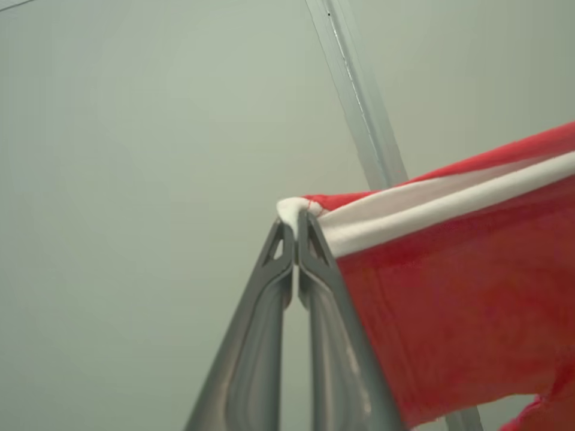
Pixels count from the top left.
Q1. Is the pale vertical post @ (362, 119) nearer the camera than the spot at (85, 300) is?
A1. No.

